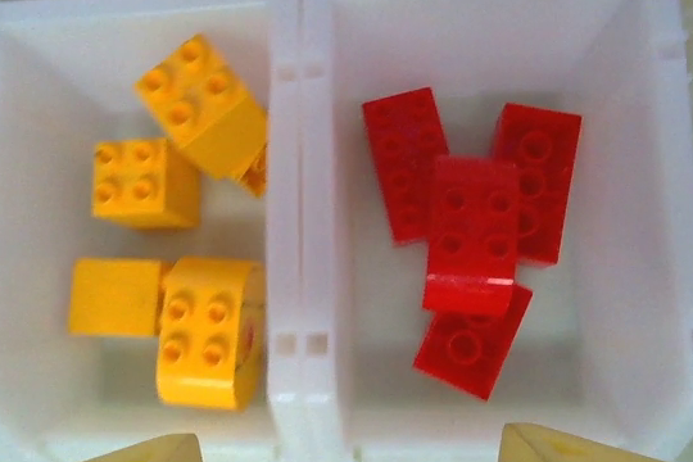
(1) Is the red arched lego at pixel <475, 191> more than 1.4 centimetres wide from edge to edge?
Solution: yep
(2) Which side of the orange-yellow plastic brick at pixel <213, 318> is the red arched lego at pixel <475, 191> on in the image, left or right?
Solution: right
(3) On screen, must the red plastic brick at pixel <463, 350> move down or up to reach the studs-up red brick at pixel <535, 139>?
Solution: up
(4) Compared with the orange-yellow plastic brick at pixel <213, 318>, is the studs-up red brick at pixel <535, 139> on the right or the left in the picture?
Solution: right
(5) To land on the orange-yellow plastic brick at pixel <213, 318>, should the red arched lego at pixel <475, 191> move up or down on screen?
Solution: down
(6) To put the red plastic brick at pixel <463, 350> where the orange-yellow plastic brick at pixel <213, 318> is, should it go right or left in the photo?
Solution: left
